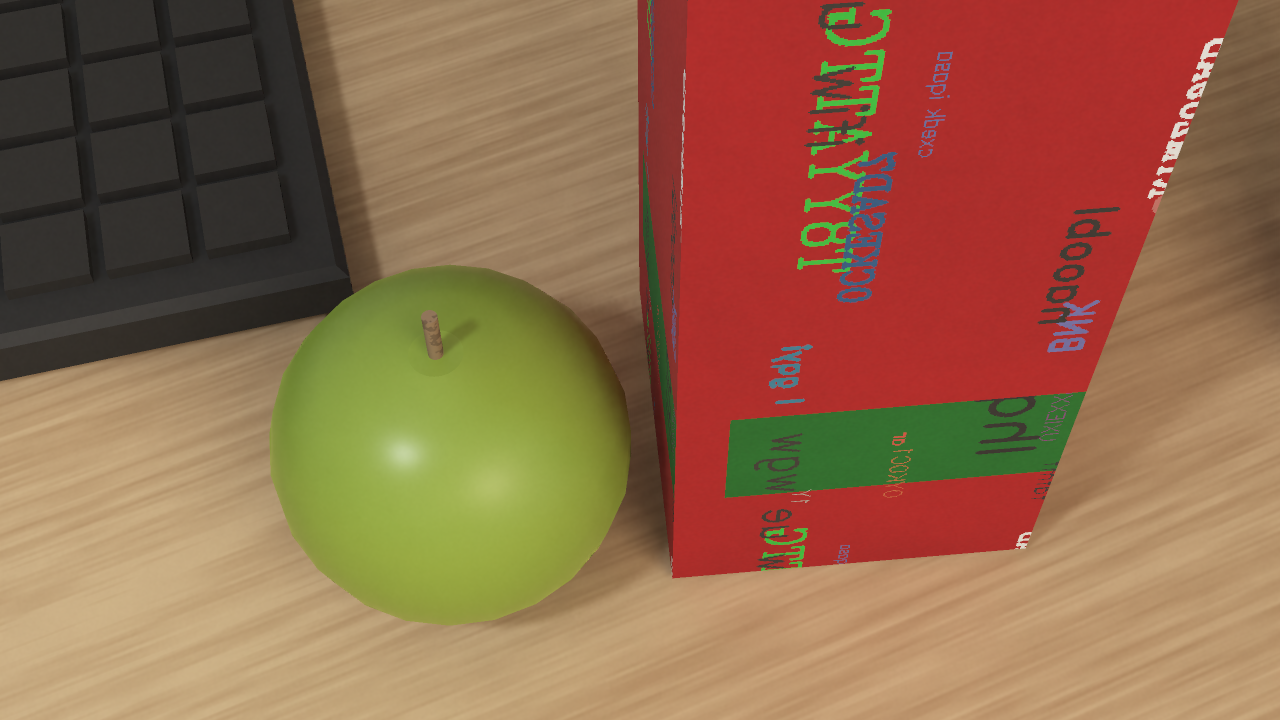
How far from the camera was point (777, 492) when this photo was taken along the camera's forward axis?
29.7 centimetres

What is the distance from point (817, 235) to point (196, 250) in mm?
153

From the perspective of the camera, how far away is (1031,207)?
237mm

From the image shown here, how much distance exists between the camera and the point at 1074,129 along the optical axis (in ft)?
0.736

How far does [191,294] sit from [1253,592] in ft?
0.669

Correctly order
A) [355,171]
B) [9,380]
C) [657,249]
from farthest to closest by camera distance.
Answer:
1. [355,171]
2. [9,380]
3. [657,249]

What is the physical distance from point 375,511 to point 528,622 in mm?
51

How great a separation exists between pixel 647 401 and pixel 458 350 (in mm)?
69

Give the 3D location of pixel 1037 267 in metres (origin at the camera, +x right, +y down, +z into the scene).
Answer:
(0.056, -0.013, 0.249)

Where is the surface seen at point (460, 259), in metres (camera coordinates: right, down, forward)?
(-0.036, -0.020, 0.361)

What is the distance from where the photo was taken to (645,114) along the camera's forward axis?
29.2 centimetres

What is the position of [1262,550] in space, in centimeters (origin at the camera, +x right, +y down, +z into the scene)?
(11.3, 3.5, 32.4)

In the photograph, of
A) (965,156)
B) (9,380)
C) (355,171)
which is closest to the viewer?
(965,156)

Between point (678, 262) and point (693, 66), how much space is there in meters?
0.042

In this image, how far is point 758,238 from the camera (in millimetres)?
237

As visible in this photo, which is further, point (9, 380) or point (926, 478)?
point (9, 380)

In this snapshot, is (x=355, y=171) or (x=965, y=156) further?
(x=355, y=171)

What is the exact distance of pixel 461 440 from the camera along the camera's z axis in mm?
275

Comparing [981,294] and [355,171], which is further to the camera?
[355,171]

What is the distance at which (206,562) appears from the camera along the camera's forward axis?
0.324 meters

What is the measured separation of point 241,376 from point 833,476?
0.400ft

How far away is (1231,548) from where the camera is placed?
32.5cm

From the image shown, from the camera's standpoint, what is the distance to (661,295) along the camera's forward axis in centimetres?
28.7
